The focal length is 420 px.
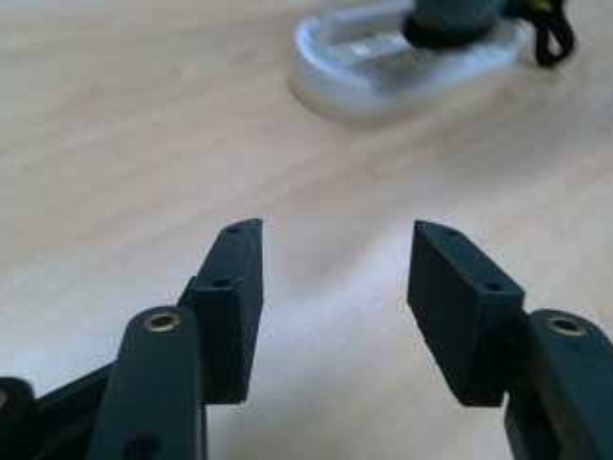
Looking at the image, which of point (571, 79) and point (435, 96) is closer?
point (435, 96)

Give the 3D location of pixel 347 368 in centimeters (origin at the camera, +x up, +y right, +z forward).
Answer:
(-4.7, 1.4, 14.0)

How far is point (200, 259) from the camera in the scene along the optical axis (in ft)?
0.515

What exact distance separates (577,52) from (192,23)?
28.6 centimetres

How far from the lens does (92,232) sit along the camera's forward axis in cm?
15.7

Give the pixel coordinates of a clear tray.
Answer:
[399,73]

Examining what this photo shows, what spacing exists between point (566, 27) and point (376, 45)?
12.8 centimetres

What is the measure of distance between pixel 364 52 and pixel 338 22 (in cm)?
2.3

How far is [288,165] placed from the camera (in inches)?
7.70

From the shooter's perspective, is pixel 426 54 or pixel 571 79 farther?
pixel 571 79

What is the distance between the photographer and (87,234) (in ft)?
0.512

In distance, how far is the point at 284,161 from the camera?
0.197 m

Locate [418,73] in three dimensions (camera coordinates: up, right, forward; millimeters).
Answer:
(90, 64, 240)

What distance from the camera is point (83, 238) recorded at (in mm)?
155

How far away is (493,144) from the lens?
231mm

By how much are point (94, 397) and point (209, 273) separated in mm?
27

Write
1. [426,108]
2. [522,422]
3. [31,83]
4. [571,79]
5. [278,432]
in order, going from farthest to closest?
1. [571,79]
2. [426,108]
3. [31,83]
4. [278,432]
5. [522,422]

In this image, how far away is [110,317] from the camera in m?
0.138
